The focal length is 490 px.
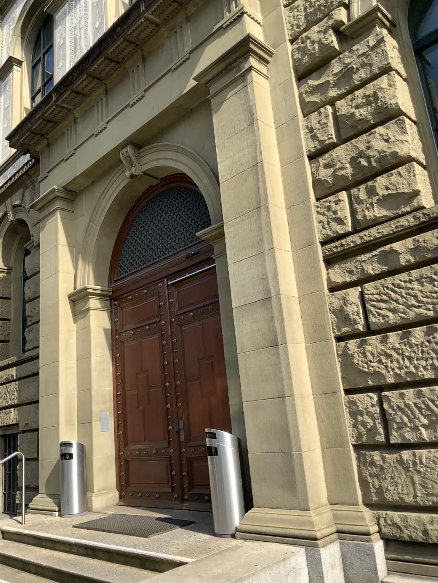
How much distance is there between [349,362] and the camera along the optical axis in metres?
4.62

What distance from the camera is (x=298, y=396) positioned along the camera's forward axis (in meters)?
4.66

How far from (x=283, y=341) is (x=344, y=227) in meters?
1.32

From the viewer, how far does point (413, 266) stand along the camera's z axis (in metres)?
4.35

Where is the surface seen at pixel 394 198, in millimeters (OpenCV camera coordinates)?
(1675, -827, 4613)

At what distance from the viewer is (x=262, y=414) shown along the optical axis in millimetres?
4941

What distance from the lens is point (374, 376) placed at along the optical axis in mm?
4430

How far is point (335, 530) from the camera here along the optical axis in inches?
171

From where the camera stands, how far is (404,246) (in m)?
4.46

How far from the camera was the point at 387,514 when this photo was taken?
4.17 m

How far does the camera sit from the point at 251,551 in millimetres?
4094

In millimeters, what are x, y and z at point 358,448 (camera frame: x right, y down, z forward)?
(1294, 1511, 4492)

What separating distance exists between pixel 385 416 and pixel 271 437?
3.72 ft

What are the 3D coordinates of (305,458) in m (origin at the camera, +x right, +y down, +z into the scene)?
(0.81, 1.59, 4.47)
